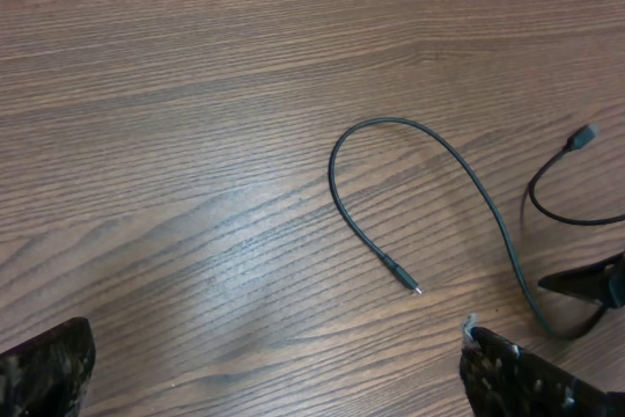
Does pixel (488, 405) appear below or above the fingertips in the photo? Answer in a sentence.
In the photo, pixel (488, 405) is below the fingertips.
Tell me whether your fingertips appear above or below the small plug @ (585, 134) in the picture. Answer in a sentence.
The fingertips appear below the small plug @ (585, 134) in the picture.
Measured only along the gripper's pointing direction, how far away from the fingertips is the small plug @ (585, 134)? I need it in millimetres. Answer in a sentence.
The along-axis distance from the fingertips to the small plug @ (585, 134) works out to 307 millimetres.
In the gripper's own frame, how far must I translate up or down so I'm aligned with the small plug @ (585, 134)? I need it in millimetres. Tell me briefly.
Go 27 millimetres down.
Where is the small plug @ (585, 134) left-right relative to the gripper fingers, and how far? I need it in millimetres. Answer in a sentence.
The left/right gap between the gripper fingers and the small plug @ (585, 134) measures 309 millimetres to the right.
